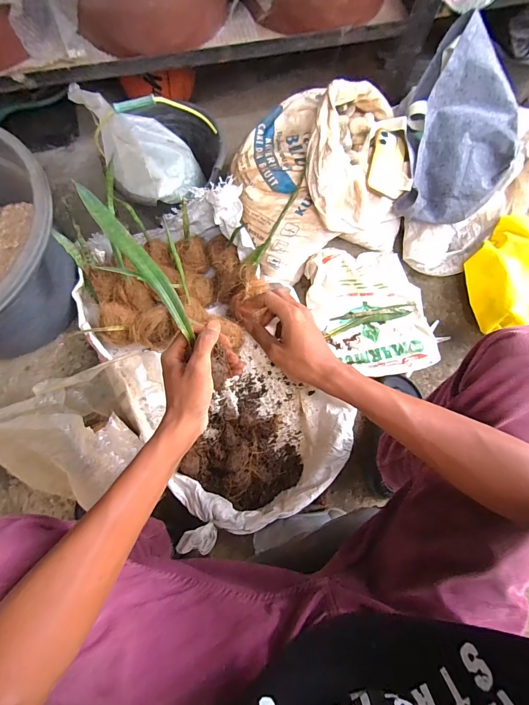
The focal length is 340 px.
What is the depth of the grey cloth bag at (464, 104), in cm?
78.0
